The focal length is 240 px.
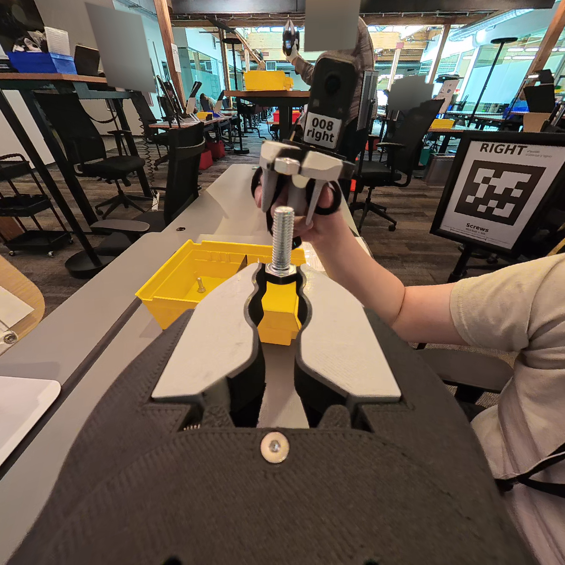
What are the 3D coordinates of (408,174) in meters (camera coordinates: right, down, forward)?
(1.039, -0.891, 1.954)

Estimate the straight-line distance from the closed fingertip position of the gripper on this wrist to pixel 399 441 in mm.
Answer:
104

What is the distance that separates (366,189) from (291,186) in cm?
362.8

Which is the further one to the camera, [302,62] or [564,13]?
[564,13]

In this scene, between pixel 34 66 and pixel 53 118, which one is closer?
pixel 34 66

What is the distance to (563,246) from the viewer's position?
4.063ft

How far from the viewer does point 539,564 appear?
0.27 metres

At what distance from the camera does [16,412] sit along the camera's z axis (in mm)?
351

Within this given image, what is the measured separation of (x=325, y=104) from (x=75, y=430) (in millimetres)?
530

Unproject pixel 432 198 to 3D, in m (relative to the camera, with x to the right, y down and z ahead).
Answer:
(2.055, -1.149, 3.243)

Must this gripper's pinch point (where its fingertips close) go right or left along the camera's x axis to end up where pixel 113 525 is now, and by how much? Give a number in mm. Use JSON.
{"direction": "left", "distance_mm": 28}

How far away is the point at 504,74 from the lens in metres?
4.56

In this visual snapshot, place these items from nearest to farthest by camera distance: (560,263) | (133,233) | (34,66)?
(560,263)
(133,233)
(34,66)

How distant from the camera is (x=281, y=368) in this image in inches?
16.48

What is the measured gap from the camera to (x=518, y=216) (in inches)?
25.20

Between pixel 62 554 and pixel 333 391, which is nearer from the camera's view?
pixel 62 554

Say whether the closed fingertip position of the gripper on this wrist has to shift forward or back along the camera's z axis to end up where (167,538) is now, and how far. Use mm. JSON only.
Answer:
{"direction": "back", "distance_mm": 105}

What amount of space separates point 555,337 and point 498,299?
2.69 inches

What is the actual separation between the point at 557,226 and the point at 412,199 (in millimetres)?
2169

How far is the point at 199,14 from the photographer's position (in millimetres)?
4804

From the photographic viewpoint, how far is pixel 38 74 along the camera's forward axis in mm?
1511

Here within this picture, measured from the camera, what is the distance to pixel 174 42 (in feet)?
16.01

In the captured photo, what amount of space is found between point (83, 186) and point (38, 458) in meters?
4.50

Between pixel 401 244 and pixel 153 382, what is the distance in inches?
97.27

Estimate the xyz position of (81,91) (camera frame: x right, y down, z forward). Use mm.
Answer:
(-1479, -1408, 1743)

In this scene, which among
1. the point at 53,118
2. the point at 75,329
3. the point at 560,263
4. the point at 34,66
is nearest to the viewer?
the point at 560,263

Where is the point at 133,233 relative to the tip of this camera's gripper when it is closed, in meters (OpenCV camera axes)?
(-0.661, -0.207, 0.906)
